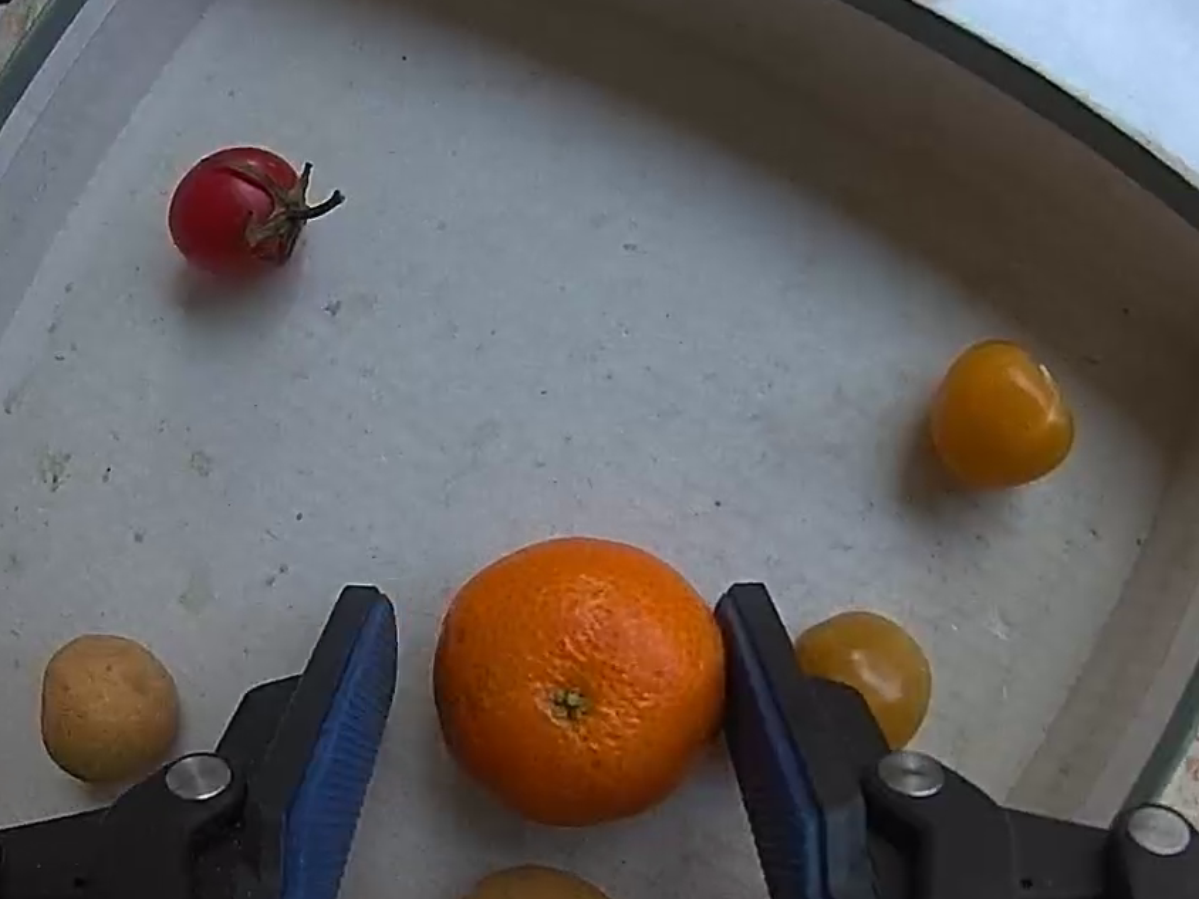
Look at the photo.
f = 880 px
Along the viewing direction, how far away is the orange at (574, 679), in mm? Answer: around 97mm
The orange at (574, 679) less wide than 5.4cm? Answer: yep
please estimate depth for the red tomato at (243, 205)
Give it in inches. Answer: around 5.0in
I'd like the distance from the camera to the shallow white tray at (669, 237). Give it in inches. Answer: around 5.4in
